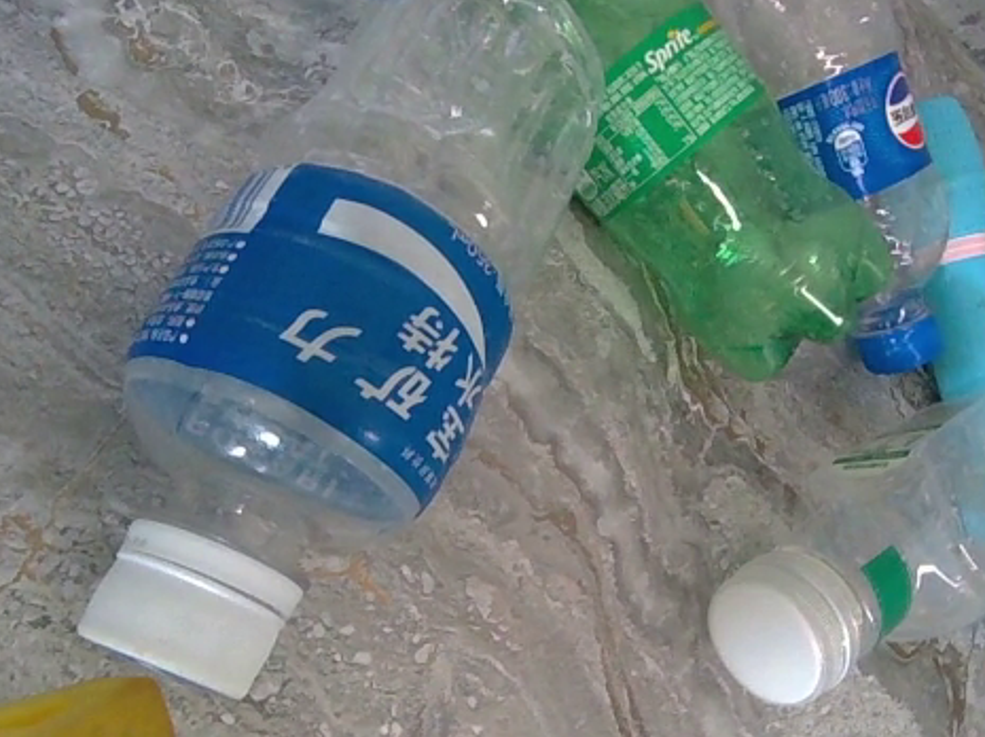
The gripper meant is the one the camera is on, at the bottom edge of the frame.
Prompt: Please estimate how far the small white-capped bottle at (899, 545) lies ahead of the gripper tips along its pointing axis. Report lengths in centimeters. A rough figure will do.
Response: 14 cm

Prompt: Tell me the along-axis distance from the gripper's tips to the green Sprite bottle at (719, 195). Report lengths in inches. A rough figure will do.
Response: 6 in

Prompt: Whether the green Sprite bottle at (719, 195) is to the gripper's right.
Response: yes

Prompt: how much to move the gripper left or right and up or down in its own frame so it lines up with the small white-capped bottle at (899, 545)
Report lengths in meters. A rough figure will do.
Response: right: 0.10 m and down: 0.07 m

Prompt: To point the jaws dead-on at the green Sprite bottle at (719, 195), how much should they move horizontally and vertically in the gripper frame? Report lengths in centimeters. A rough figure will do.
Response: right: 4 cm and up: 3 cm

